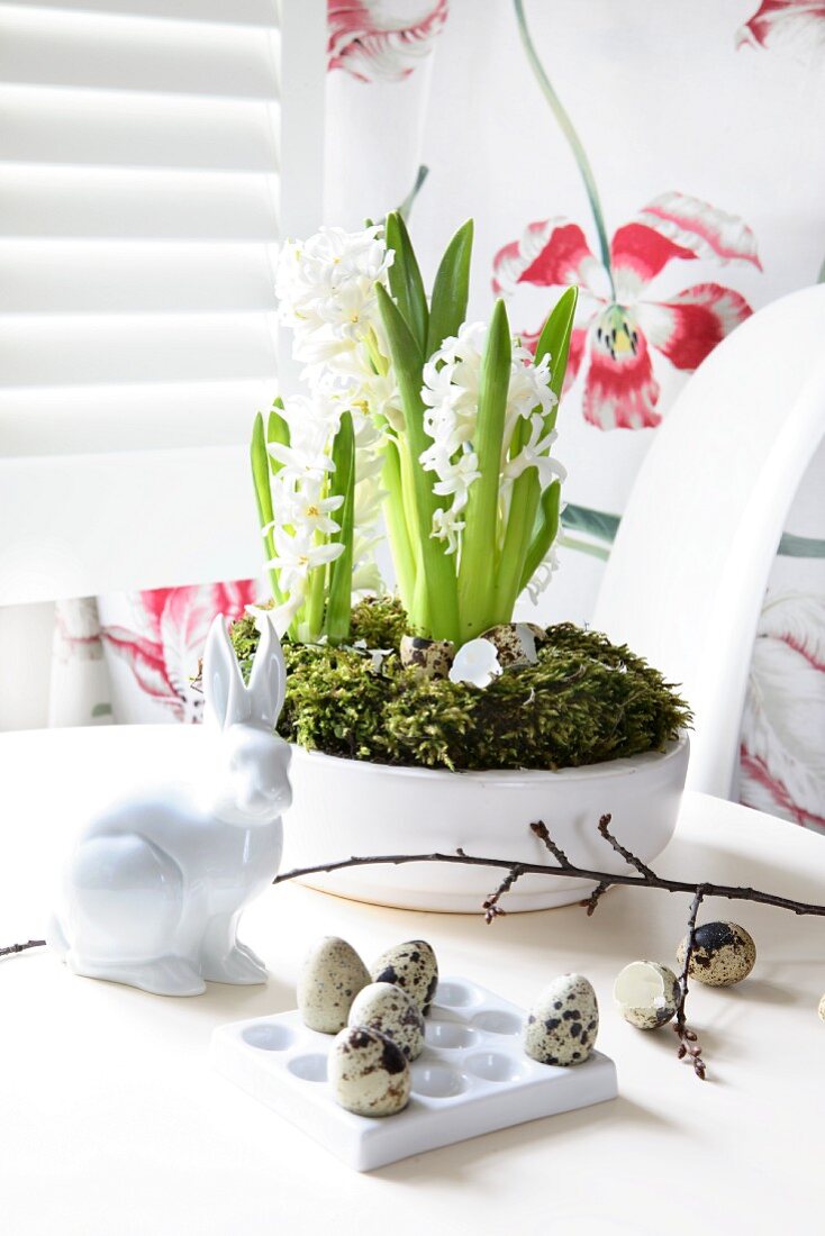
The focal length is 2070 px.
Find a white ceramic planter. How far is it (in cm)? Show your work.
Position in the image: (474, 827)
Opposite edges: (284, 838), (678, 808)
Apparent span = √((678 - 284)² + (838 - 808)²) = 395 px
Actual span ≈ 17.1 cm
Distance from the camera = focal length × actual span / apparent span = 2070 × 17.1 / 395 = 89.6 cm
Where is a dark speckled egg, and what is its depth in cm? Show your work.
Position in the image: (369, 1073)
Opposite edges: (344, 1029), (393, 1115)
Apparent span = √((393 - 344)² + (1115 - 1029)²) = 99 px
Actual span ≈ 3.3 cm
Distance from the camera = focal length × actual span / apparent span = 2070 × 3.3 / 99 = 69.0 cm
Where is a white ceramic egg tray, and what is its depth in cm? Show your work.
Position in the image: (442, 1078)
Opposite edges: (219, 1071), (613, 1078)
Apparent span = √((613 - 219)² + (1078 - 1071)²) = 394 px
Actual span ≈ 14.0 cm
Distance from the camera = focal length × actual span / apparent span = 2070 × 14.0 / 394 = 73.6 cm
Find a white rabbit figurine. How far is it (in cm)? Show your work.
Position in the image: (186, 850)
Opposite edges: (123, 979), (274, 634)
Apparent span = √((274 - 123)² + (979 - 634)²) = 377 px
Actual span ≈ 14.7 cm
Distance from the camera = focal length × actual span / apparent span = 2070 × 14.7 / 377 = 80.7 cm
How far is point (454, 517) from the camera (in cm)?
96.8
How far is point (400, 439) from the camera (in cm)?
98.7
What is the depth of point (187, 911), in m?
0.811
